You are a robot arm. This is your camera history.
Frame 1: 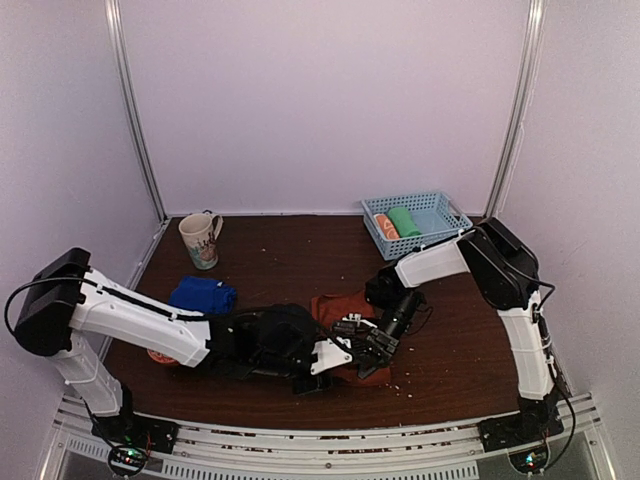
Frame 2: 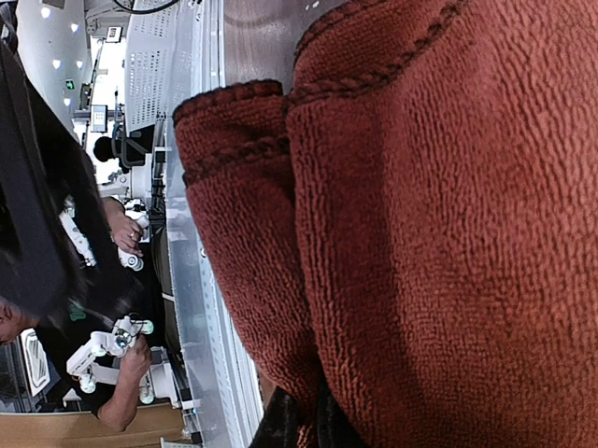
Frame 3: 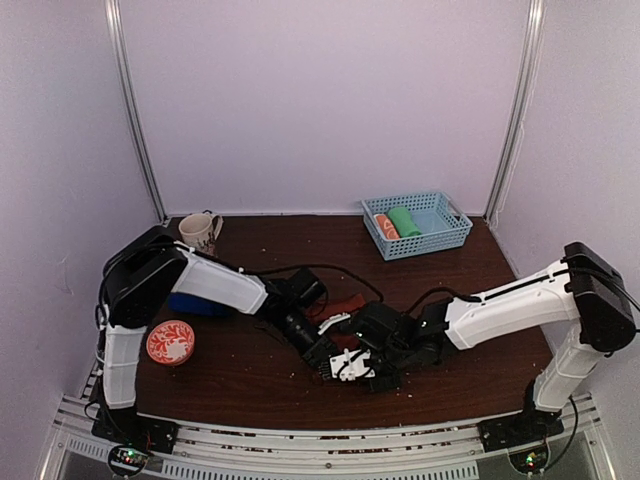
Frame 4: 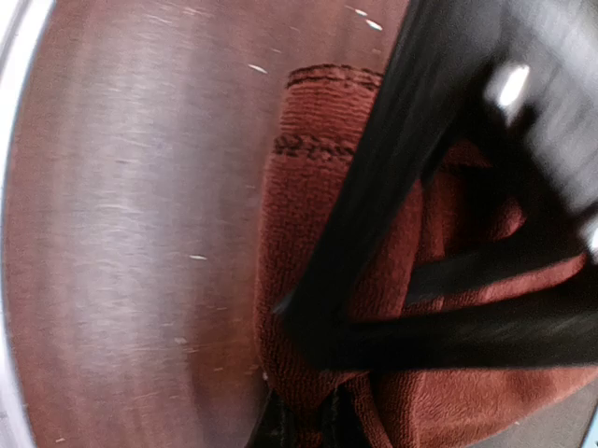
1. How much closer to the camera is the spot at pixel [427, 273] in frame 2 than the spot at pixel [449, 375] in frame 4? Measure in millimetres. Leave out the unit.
46
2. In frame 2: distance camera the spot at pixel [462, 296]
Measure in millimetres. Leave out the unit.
62
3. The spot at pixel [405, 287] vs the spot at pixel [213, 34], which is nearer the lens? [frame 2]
spot at pixel [405, 287]
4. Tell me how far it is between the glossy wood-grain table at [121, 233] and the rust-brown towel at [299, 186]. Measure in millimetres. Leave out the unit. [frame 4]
59
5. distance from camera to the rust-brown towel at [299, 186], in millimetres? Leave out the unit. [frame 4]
72
